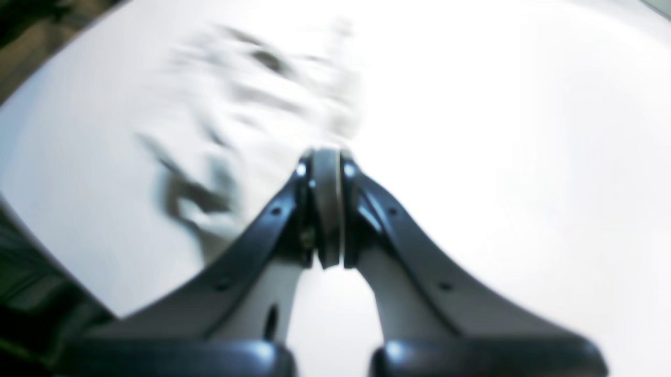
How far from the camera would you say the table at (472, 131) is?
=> Its depth is about 12.1 in.
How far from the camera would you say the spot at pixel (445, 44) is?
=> Its depth is about 15.3 in.
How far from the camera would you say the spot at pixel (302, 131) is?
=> Its depth is about 12.8 in.
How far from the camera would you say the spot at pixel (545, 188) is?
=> Its depth is about 10.7 in.
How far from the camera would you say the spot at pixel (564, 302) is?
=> Its depth is about 8.8 in.
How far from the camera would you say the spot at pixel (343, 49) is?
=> Its depth is about 15.5 in.
